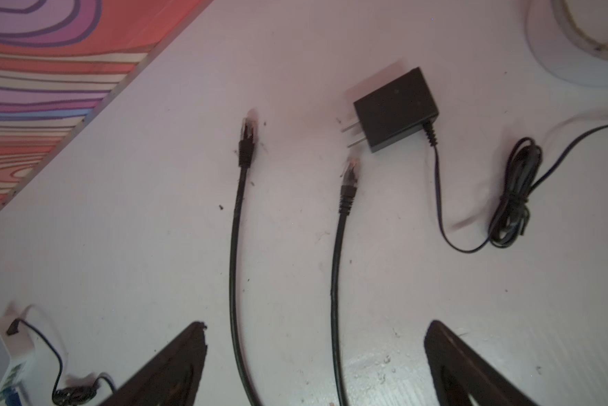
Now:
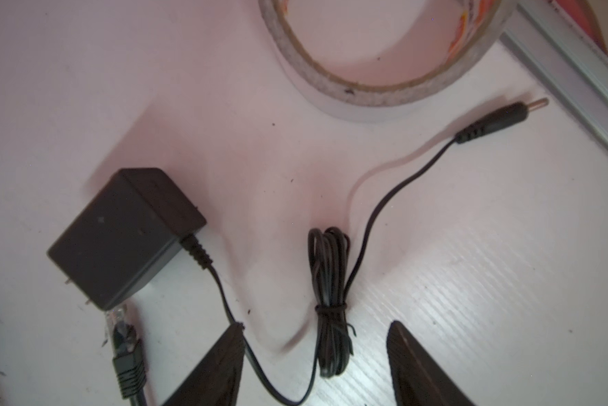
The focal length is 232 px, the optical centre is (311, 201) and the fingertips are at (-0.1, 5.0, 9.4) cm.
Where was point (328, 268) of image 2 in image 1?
[530, 164]
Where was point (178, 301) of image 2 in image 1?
[388, 171]
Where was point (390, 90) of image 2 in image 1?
out of view
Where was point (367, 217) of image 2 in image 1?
[566, 144]
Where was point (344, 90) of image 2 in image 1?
[594, 48]
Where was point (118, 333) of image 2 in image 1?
[353, 172]
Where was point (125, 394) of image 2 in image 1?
[340, 210]
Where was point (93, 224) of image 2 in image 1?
[390, 93]
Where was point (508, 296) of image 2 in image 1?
out of view
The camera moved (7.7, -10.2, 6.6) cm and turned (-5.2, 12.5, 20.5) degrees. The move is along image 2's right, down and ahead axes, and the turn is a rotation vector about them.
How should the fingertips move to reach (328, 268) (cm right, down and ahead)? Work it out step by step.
In image 1: (530, 164)
Lens distortion: small
Without the rotation = (530, 164) rotated by (5.2, -12.5, -20.5) degrees = (430, 92)
Disparity in y = 92 − 268 = -176 px
Pixels from centre = 92 − 201 = -109 px
Depth = (focal length × move down − pixels from centre × move ahead) ÷ disparity = (232 × (-10.2) − (-109) × 6.6) ÷ (-176) = (-2366.4 − (-719.4)) ÷ (-176) = -1647 ÷ (-176) = 9.4 cm
Right of the camera ≈ 0.7 cm
Down from the camera ≈ 2.5 cm
Offset = (right, down, depth) − fingertips = (0.7, 2.5, 9.4) − (-0.1, 5.0, 9.4) = (0.8, -2.5, 0.0) cm
Is that point where the fingertips would close? no
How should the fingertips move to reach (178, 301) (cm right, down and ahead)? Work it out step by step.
In image 1: (388, 171)
Lens distortion: small
Without the rotation = (388, 171) rotated by (5.2, -12.5, -20.5) degrees = (318, 135)
Disparity in y = 135 − 301 = -166 px
Pixels from centre = 135 − 201 = -66 px
Depth = (focal length × move down − pixels from centre × move ahead) ÷ disparity = (232 × (-10.2) − (-66) × 6.6) ÷ (-166) = (-2366.4 − (-435.6)) ÷ (-166) = -1930.8 ÷ (-166) = 11.6 cm
Right of the camera ≈ -6.6 cm
Down from the camera ≈ 4.6 cm
Offset = (right, down, depth) − fingertips = (-6.6, 4.6, 11.6) − (-0.1, 5.0, 9.4) = (-6.5, -0.4, 2.2) cm
Is that point where the fingertips would close? no
